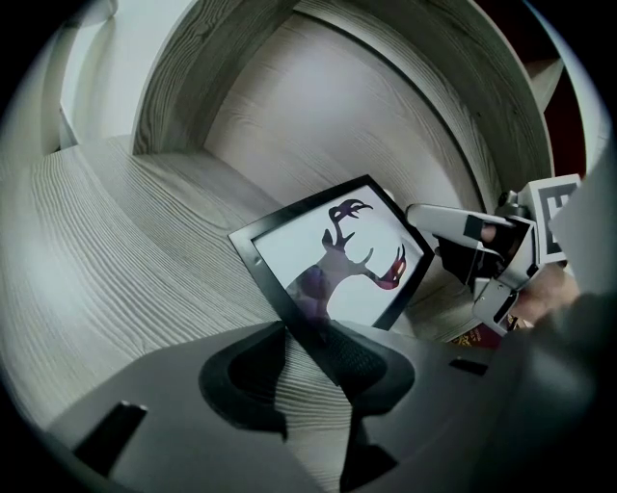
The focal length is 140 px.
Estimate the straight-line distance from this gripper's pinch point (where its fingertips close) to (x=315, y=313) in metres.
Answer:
0.008

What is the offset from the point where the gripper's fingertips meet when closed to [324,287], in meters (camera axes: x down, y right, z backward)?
(-0.017, 0.006, -0.015)

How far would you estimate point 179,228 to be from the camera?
3.90 inches

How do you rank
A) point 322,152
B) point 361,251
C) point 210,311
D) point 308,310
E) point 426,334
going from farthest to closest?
point 426,334
point 322,152
point 361,251
point 308,310
point 210,311

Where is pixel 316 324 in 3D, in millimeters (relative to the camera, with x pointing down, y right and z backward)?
(67, 7, -115)

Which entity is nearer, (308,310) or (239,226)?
(308,310)

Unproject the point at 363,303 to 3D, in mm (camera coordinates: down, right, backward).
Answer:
(54, 52, -126)

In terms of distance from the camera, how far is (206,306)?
0.082m

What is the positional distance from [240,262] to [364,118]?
0.789 feet

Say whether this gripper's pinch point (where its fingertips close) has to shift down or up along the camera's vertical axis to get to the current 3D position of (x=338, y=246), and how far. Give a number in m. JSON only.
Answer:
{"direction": "up", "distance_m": 0.054}

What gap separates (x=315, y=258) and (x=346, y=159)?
162mm

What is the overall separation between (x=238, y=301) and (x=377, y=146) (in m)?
0.253

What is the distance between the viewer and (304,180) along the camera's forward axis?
21.9cm

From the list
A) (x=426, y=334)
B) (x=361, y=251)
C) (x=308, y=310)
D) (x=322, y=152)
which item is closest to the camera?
(x=308, y=310)

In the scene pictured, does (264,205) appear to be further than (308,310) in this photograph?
Yes

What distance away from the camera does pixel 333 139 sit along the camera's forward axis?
18.0 cm

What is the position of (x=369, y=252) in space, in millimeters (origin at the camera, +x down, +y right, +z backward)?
(6, 63, -143)

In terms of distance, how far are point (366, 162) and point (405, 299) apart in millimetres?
193

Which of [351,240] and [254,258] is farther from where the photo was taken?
[351,240]

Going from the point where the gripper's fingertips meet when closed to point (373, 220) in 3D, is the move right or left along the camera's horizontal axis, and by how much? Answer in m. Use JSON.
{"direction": "right", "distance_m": 0.066}

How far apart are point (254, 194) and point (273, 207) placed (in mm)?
35

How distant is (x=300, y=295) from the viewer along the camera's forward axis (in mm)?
120

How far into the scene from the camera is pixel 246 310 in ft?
0.325

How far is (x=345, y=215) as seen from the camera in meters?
0.150

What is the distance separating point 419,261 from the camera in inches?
5.98

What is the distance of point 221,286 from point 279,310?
5.0cm

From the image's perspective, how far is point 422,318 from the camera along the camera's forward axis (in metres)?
0.290
